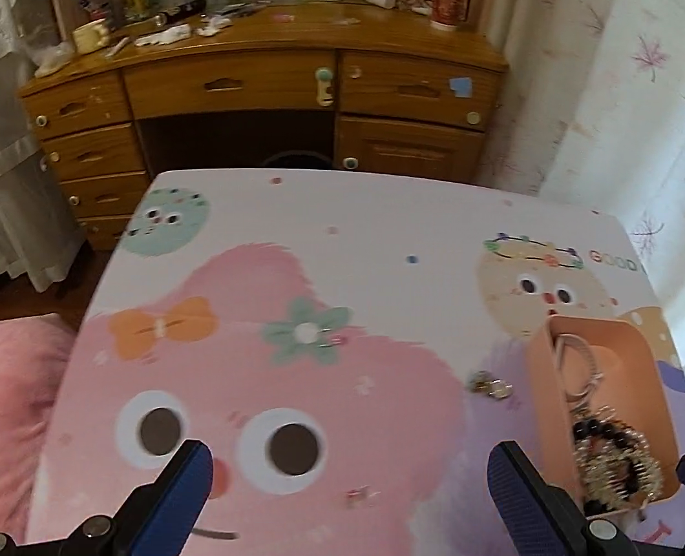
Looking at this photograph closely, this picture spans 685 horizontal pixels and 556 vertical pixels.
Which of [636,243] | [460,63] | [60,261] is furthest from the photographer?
[60,261]

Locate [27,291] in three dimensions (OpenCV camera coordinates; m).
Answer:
(-1.142, -0.005, 1.117)

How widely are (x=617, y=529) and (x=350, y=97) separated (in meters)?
0.861

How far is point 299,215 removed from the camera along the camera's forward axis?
0.442 metres

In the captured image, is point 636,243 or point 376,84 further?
point 376,84

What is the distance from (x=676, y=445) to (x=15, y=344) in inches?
32.54

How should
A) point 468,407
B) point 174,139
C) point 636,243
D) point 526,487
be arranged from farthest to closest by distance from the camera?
point 174,139 > point 636,243 > point 468,407 > point 526,487

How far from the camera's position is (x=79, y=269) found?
1.187 meters

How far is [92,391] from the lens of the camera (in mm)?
298

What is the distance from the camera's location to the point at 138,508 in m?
0.071

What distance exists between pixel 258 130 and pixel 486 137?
61.8cm

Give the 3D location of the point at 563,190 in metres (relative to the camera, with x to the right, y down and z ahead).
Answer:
(0.336, -0.147, 0.540)

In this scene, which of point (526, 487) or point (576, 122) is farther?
point (576, 122)

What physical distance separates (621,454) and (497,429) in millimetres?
118

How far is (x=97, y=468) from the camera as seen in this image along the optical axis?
0.836ft

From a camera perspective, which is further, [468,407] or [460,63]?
[460,63]

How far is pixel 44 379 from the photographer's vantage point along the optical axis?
1.486 ft

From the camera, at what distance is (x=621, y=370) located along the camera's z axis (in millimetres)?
326

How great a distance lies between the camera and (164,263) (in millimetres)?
394

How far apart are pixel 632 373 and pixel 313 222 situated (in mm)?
374

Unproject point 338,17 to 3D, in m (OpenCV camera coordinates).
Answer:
(-0.012, -0.653, 0.836)

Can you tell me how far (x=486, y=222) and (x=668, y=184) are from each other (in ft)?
0.869

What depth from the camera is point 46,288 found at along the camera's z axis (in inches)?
44.39
